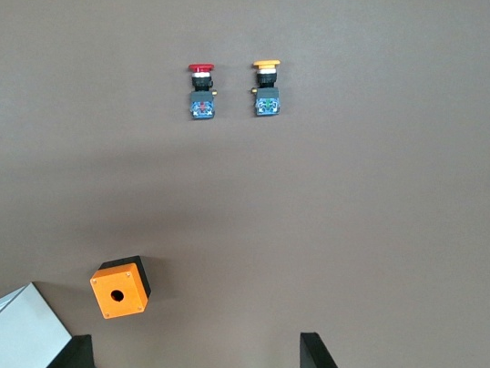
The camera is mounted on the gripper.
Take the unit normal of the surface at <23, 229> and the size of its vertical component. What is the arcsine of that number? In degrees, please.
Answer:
90
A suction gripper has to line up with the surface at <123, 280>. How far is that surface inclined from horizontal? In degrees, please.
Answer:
1
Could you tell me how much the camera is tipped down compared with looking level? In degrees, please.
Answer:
77
